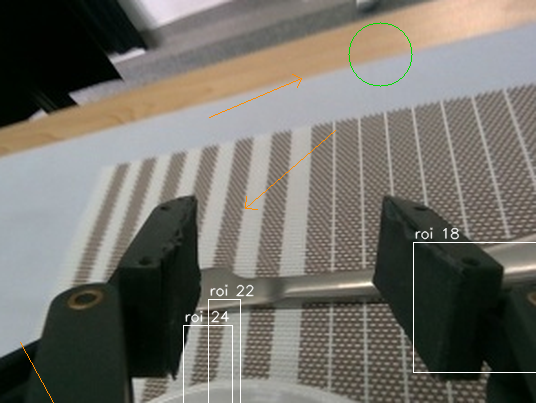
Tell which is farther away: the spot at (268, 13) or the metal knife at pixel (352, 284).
The spot at (268, 13).
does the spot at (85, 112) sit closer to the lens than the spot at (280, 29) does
Yes.
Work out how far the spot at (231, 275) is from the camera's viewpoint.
6.9 inches.
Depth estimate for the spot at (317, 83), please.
9.1 inches.
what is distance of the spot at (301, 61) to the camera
11.1 inches.
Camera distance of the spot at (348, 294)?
6.0 inches.
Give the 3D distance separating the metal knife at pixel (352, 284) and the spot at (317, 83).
5.0 inches.
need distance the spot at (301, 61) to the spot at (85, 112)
8.5 inches.
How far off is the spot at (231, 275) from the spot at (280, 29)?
56.9 inches.
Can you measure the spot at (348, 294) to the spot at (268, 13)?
63.4 inches.
